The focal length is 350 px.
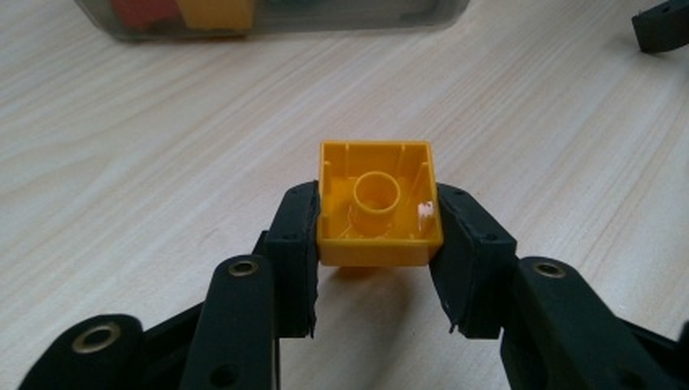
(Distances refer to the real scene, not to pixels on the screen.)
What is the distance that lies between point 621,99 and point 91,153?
0.775 ft

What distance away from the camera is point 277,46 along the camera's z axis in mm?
181

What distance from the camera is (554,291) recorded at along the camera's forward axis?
0.203 feet

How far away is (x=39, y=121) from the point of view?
0.509 ft

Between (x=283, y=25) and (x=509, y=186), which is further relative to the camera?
(x=283, y=25)

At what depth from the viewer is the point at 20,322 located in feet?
0.369

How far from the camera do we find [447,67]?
0.173m

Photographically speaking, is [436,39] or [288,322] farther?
[436,39]

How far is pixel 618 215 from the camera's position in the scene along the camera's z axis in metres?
0.132

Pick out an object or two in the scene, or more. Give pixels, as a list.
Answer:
- small orange-yellow block (376, 203)

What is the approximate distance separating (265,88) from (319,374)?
124 mm

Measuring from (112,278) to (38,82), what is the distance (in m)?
0.117

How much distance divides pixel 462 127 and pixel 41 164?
0.176m

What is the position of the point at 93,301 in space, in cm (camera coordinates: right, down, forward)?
(-8.3, 3.5, 11.6)

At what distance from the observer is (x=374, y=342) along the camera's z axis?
0.110 m

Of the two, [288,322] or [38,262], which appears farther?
[38,262]

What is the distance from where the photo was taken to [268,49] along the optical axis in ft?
0.589

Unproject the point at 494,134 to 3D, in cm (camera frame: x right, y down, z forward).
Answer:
(6.5, -2.6, 15.2)
